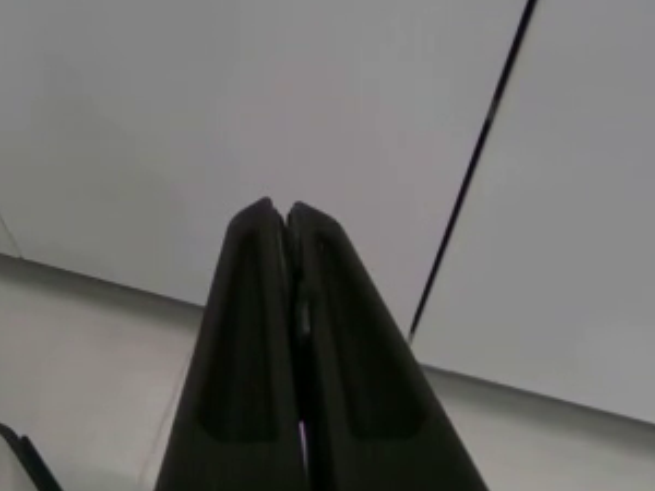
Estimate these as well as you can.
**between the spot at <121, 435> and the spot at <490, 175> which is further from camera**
the spot at <121, 435>

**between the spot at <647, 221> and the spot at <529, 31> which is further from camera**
the spot at <647, 221>

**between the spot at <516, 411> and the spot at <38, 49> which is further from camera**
the spot at <516, 411>

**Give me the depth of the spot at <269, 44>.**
365 millimetres

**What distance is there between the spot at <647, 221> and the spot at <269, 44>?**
222 millimetres

